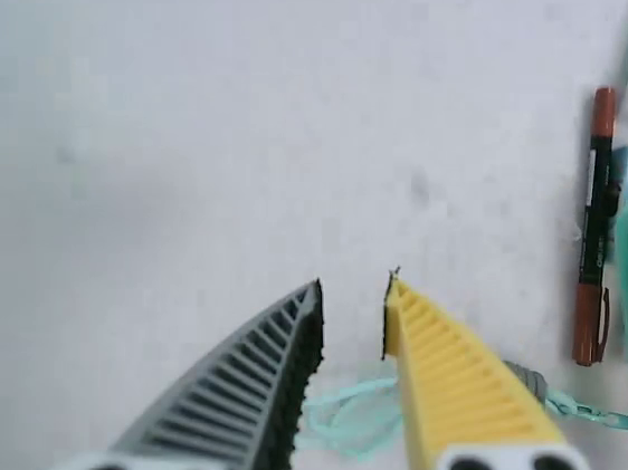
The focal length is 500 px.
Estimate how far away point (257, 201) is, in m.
0.257
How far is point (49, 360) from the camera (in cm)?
25.8
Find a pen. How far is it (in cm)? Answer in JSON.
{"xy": [587, 352], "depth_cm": 24.5}
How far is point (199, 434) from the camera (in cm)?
8.3
